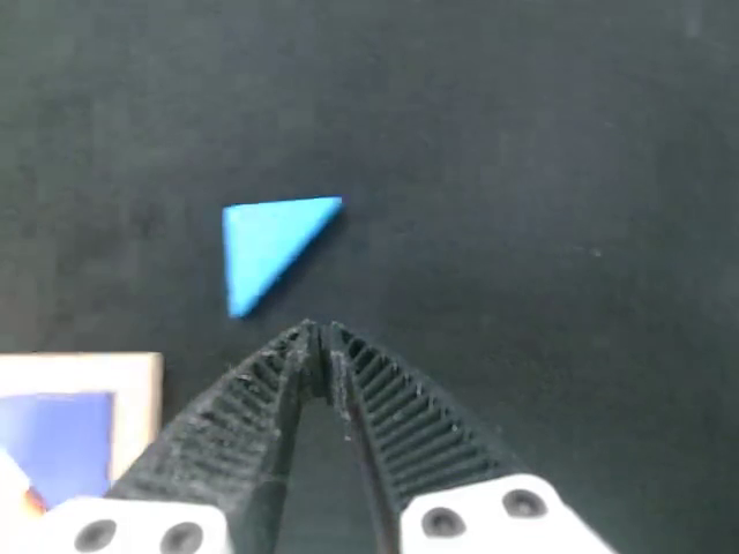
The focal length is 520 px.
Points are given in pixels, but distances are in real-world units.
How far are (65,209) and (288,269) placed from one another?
74mm

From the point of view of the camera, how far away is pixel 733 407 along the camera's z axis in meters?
0.169

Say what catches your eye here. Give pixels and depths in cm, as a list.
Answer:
- light blue triangle [275,245]: 16.0 cm

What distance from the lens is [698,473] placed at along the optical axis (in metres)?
0.167

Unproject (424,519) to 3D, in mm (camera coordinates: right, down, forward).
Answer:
(9, 35, 74)

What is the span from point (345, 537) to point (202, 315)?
82 millimetres

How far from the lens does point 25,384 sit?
0.161 meters

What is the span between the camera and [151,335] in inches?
6.54

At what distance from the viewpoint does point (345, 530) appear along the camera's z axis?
0.163 metres

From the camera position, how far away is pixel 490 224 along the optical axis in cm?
17.1

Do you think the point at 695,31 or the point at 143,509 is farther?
the point at 695,31

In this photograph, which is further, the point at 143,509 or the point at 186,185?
the point at 186,185

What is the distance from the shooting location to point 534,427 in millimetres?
167

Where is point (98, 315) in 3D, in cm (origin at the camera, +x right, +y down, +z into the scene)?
(-8.3, 1.5, 16.6)

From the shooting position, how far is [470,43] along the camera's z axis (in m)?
0.176

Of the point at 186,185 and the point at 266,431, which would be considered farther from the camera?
the point at 186,185

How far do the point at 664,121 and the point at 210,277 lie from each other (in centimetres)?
15.8

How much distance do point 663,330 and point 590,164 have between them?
0.059 m
